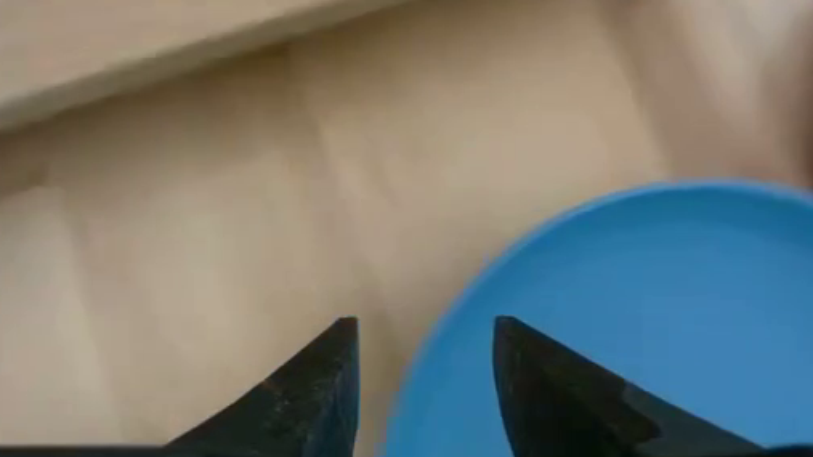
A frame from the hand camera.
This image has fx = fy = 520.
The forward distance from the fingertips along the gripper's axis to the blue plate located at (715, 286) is 7.0cm.
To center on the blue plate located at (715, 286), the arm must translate right.
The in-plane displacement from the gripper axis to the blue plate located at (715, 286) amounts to 10.7cm right and 2.2cm down.
